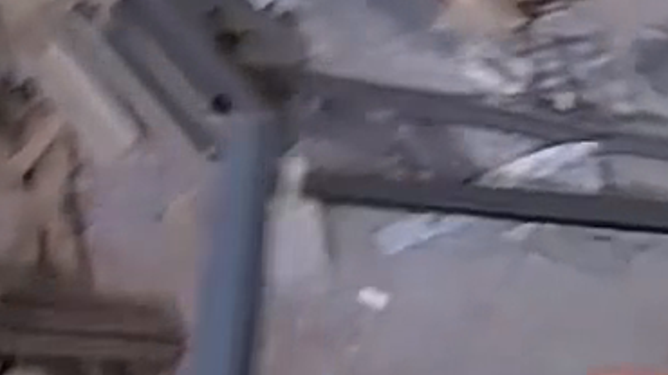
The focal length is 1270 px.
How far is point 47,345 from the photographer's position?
1.480 m

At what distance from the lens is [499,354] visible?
1414 millimetres

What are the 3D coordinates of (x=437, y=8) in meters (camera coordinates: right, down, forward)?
(0.118, -0.204, 1.448)

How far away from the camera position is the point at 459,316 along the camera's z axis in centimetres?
142.8

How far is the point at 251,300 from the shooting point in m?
1.445

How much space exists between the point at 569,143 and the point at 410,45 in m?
0.214

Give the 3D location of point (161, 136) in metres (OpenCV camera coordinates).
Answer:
(-0.199, -0.059, 1.479)

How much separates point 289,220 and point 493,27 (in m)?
0.317

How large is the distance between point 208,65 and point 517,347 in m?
0.479

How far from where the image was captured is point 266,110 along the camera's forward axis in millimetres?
1477

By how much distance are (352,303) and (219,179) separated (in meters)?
0.211

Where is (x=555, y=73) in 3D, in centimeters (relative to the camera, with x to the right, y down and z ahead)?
(25.3, -13.1, 145.1)

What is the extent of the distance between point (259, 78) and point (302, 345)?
31.3cm

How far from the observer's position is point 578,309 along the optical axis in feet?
4.623

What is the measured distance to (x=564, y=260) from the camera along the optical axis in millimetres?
1417

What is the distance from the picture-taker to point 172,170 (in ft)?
4.848

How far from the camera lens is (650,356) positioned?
1.383 meters

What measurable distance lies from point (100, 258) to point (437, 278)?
0.392m
